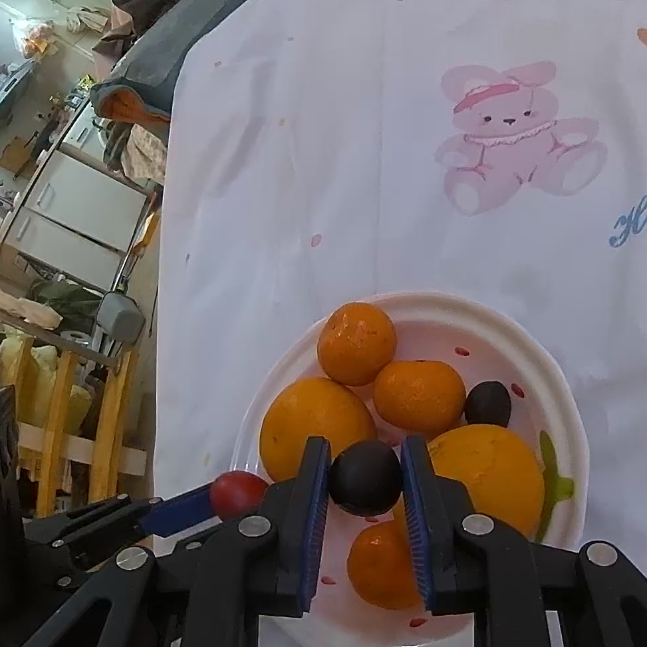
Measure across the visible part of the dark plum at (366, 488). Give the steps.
True size ≈ 2.2 cm
Edges: (366, 440), (366, 517)
Size in pixels = 517 - 440 = 77 px
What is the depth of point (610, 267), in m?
0.168
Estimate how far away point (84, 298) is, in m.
1.856
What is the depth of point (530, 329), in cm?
18.7
